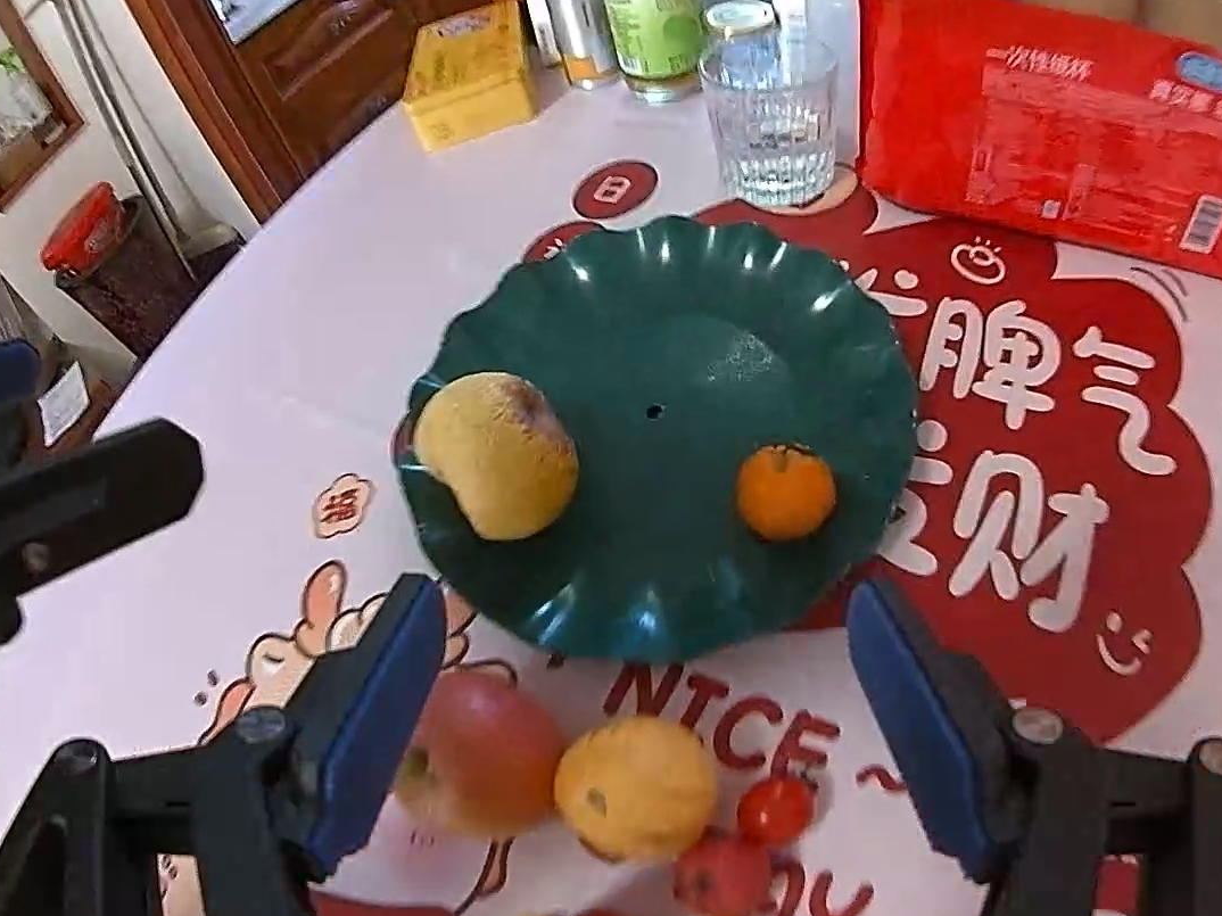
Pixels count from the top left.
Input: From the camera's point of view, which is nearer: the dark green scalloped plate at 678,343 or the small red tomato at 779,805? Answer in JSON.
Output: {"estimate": "small red tomato"}
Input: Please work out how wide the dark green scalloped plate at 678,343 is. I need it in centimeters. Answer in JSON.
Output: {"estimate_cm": 23.4}
